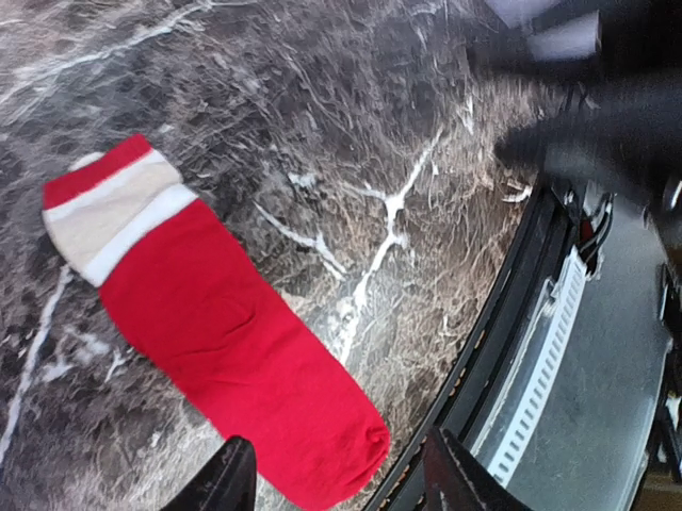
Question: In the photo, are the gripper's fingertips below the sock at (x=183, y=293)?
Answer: yes

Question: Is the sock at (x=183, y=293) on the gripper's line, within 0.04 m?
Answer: no

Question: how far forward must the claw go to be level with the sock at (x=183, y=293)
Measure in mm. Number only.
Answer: 97

